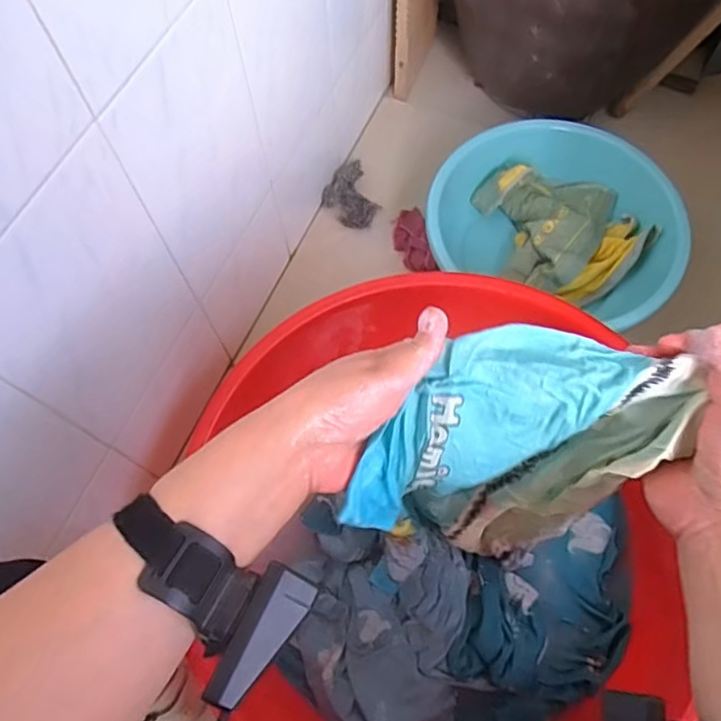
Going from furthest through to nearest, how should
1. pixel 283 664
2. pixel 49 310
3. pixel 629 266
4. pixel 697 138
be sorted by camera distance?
pixel 697 138, pixel 629 266, pixel 283 664, pixel 49 310

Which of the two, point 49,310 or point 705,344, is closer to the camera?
point 705,344

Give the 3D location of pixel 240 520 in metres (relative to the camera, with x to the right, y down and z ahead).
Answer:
(-0.060, 0.080, 0.295)

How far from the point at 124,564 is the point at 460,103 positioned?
1016 millimetres

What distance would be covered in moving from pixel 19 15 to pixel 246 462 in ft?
1.01

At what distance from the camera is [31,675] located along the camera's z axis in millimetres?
234

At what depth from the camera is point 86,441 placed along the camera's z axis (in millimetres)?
605

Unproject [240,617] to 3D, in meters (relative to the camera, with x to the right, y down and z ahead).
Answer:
(-0.059, 0.126, 0.287)

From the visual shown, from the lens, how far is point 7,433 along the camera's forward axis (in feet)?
1.64

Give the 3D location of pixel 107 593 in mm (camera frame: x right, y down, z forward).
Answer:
(-110, 101, 256)

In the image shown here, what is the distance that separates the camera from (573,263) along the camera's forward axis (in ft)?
2.77

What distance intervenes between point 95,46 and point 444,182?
1.768 ft

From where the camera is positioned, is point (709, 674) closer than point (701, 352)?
Yes

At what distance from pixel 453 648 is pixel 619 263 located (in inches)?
23.16

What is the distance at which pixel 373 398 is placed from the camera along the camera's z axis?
0.33m

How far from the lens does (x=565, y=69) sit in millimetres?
861

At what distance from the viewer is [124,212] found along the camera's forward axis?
52.5cm

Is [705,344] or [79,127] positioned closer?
[705,344]

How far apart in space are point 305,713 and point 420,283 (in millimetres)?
499

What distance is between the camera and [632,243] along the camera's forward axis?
874 millimetres

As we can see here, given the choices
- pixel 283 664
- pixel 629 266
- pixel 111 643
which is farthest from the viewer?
pixel 629 266

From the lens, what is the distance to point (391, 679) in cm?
64.8

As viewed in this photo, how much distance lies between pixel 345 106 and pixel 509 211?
0.31 metres
